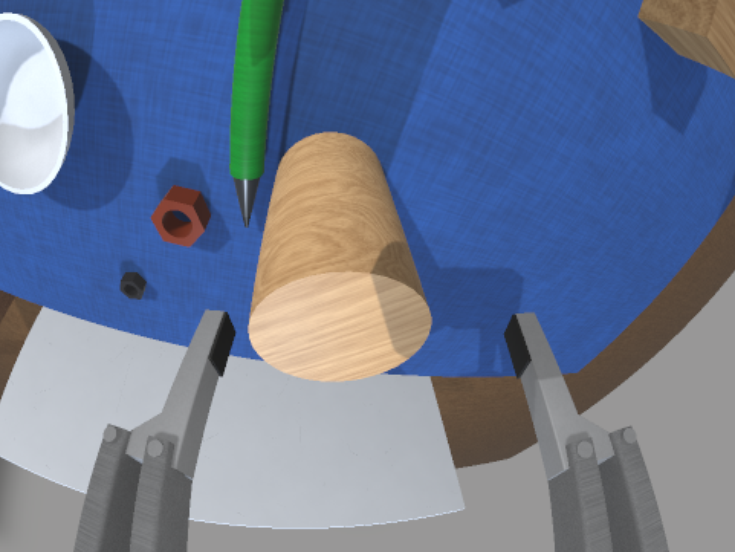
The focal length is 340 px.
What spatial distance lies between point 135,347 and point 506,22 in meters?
0.695

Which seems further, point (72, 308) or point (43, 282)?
point (72, 308)

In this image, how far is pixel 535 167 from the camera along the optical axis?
0.534 ft

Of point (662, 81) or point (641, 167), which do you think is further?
point (641, 167)

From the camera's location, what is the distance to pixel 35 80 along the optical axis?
86 mm

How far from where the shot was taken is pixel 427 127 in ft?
0.468

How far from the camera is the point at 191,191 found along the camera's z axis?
14.7 centimetres

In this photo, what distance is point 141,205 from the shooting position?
0.491 ft

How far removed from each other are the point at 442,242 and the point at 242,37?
148mm

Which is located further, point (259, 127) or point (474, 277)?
point (474, 277)

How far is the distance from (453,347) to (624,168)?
19.3 centimetres

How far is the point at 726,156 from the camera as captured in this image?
16.4 cm

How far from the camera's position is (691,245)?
240mm

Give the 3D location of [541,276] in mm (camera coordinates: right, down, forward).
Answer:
(128, 2, 228)

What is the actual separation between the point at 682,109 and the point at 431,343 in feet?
0.856

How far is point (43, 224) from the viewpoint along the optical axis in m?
0.143

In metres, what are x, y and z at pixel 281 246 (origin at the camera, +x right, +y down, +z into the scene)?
(-0.023, -0.008, 0.089)
